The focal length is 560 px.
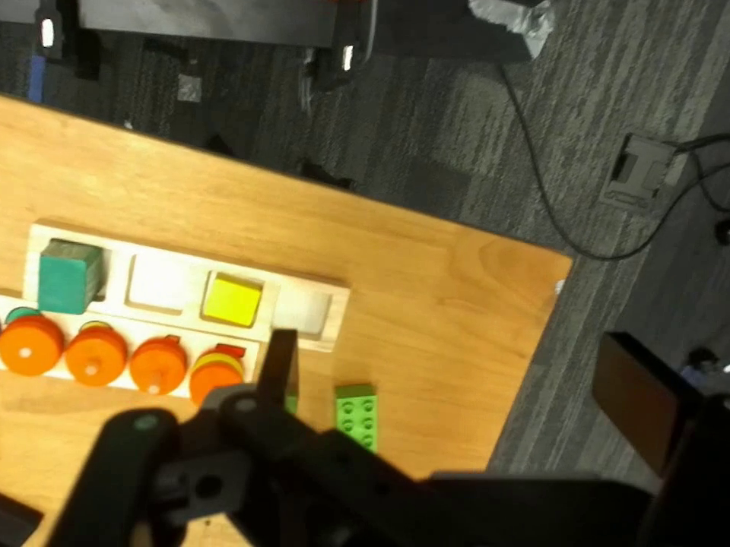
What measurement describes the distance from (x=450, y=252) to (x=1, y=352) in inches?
12.17

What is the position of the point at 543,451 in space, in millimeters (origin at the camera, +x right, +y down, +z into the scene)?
(519, 522, 1649)

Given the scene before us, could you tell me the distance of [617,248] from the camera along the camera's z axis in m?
1.484

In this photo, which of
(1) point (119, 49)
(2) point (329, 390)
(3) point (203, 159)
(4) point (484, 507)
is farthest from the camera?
(1) point (119, 49)

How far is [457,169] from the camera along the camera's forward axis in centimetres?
132.7

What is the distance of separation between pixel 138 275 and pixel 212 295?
51 mm

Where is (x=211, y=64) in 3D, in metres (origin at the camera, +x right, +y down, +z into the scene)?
(-0.318, -0.434, 1.147)

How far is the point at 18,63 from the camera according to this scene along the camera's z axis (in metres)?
1.078

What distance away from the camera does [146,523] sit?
0.278 ft

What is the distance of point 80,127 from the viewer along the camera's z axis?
0.342 meters

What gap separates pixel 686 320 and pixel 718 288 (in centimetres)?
12.1

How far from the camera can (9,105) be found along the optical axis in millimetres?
330

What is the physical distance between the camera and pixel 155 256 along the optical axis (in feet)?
1.212

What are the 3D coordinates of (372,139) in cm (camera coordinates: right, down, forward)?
(1.6, -30.4, 126.4)

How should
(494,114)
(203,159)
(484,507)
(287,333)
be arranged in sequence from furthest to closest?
(494,114), (203,159), (287,333), (484,507)

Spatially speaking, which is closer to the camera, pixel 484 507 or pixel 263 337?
pixel 484 507

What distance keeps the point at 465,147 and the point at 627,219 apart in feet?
1.617

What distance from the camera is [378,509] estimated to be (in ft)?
0.262

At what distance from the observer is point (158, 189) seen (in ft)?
1.191

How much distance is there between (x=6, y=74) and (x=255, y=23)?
882 mm

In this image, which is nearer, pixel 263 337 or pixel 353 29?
pixel 263 337

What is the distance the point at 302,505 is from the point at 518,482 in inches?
1.46

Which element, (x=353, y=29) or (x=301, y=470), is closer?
(x=301, y=470)
